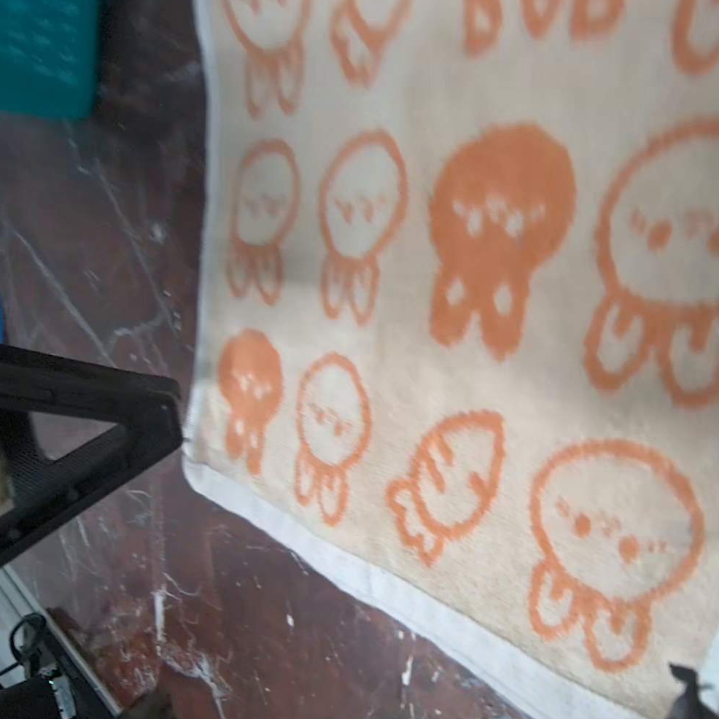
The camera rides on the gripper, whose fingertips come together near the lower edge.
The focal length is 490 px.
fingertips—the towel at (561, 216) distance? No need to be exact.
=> 0.13 meters, roughly.
